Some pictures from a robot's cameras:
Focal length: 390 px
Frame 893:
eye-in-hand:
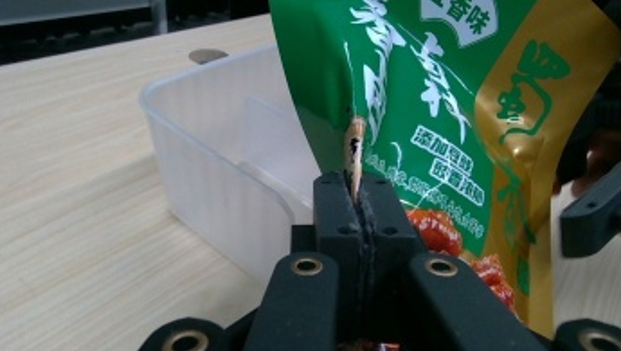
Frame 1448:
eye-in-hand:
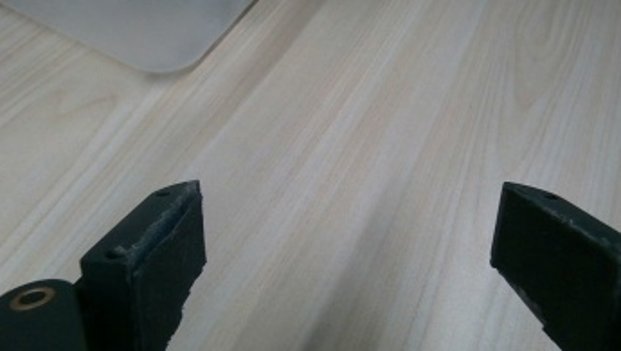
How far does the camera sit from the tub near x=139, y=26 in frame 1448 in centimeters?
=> 14.7
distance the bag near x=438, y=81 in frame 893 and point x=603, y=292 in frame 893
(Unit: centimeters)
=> 24.8
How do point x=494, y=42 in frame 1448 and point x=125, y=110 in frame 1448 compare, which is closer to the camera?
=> point x=125, y=110 in frame 1448
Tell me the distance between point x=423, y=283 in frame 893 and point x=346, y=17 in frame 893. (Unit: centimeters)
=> 8.9
